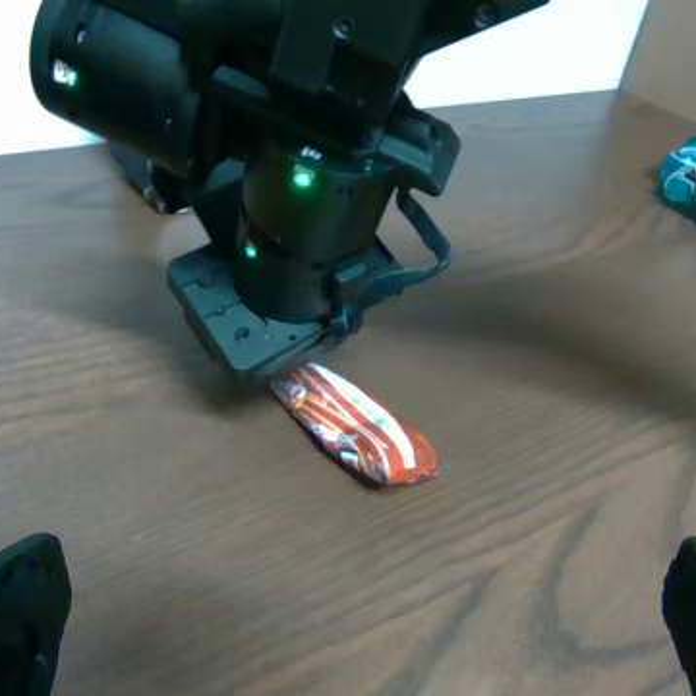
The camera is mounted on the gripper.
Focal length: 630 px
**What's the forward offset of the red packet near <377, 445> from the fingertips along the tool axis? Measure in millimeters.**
197 mm

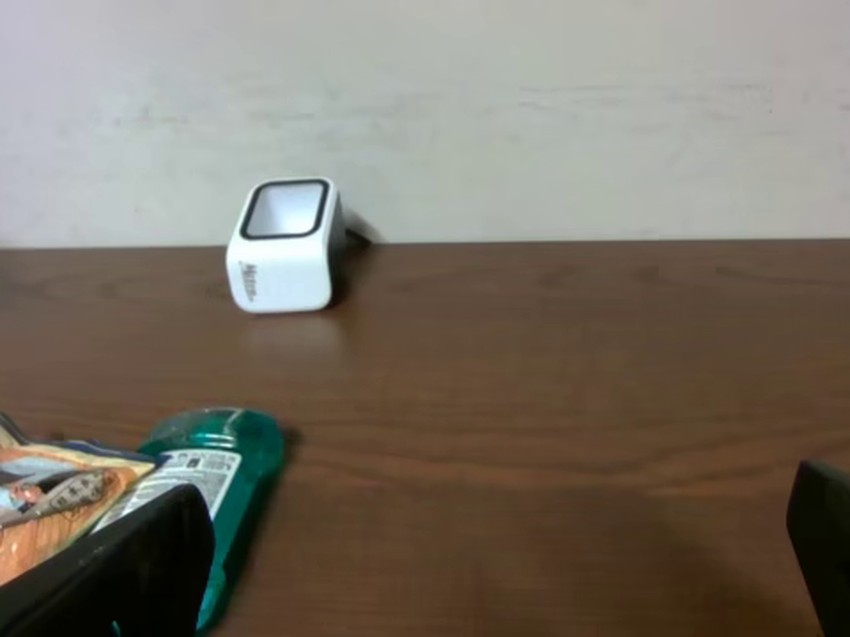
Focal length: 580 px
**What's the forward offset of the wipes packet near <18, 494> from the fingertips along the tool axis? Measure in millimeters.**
126 mm

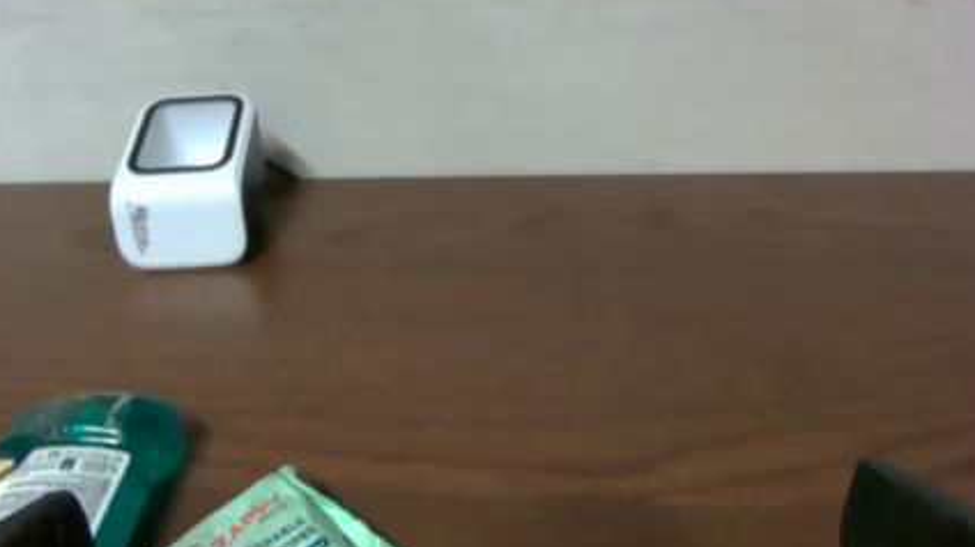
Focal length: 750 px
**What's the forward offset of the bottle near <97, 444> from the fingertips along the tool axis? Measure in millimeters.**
173 mm

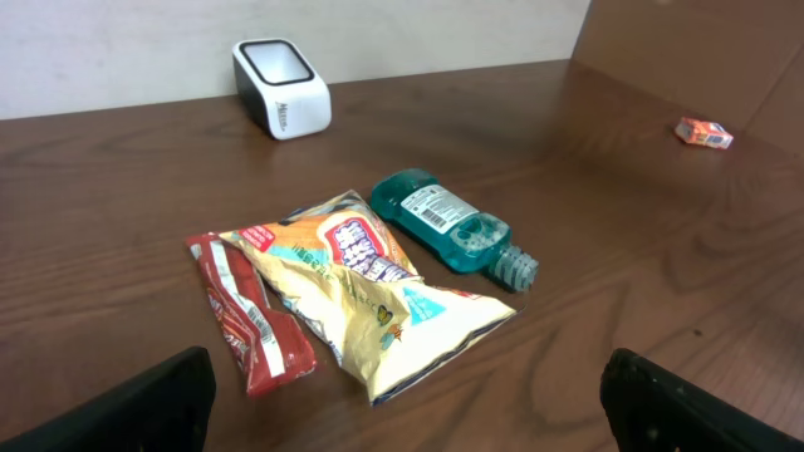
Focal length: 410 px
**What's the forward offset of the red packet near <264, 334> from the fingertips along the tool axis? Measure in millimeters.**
135 mm

